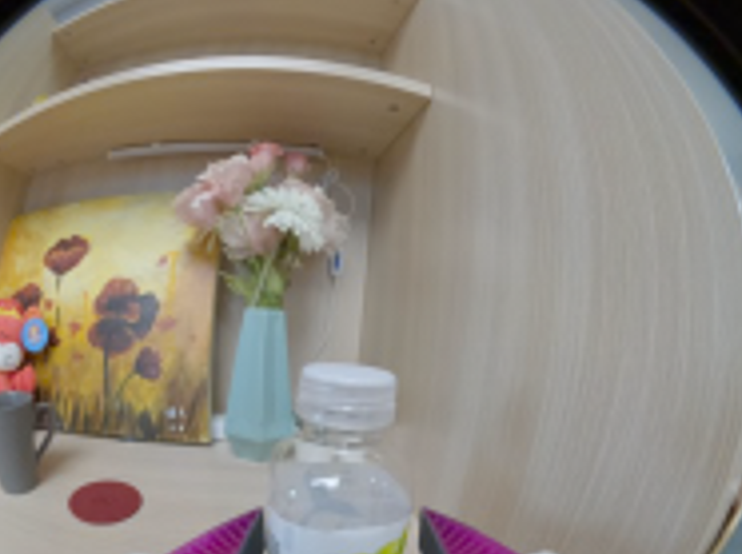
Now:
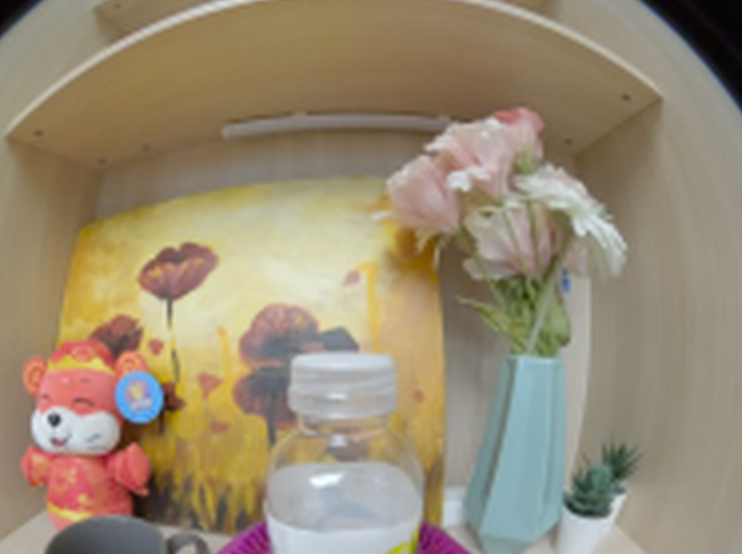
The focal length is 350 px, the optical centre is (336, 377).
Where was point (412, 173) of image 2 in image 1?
[187, 194]
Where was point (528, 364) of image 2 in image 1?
[252, 314]
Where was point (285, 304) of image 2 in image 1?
[122, 277]
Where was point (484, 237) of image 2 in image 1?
[227, 232]
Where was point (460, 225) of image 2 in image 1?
[215, 225]
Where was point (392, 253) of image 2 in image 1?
[189, 244]
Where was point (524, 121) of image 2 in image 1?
[263, 152]
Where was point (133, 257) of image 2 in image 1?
[42, 243]
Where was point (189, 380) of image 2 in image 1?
[64, 326]
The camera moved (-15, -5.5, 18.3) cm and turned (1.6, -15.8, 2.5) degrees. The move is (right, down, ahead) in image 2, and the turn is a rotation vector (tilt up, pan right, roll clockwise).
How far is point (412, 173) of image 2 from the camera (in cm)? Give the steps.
In image 1: (187, 194)
Lens distortion: too large to triangulate
Estimated depth ~ 22.9 cm
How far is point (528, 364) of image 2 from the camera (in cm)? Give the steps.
In image 1: (252, 314)
Lens distortion: too large to triangulate
Estimated depth ~ 26.0 cm
